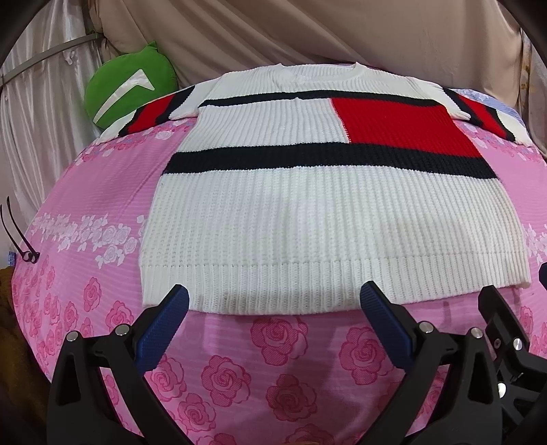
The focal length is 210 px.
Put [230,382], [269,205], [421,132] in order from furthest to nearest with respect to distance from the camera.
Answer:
1. [421,132]
2. [269,205]
3. [230,382]

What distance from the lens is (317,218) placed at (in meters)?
0.156

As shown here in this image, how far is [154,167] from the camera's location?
0.783 feet

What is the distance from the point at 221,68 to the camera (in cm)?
48.2

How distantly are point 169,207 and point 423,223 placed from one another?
223 millimetres

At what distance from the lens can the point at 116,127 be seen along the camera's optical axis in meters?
0.409

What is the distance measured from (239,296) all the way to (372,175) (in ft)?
0.495

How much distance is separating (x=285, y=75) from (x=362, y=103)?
18.8cm

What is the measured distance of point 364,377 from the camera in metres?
0.095

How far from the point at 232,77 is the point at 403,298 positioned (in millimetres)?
496

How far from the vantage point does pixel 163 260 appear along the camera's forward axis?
15.0cm

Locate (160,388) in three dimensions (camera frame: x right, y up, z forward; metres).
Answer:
(-0.080, -0.116, 0.100)

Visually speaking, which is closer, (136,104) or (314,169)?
(314,169)

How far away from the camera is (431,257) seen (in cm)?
12.4

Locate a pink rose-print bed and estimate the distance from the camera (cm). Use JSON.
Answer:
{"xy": [239, 359], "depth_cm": 11.2}

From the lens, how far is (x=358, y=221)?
0.490 feet

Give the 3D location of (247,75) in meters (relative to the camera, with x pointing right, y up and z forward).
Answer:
(-0.057, 0.329, 0.378)

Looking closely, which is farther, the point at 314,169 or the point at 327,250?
the point at 314,169
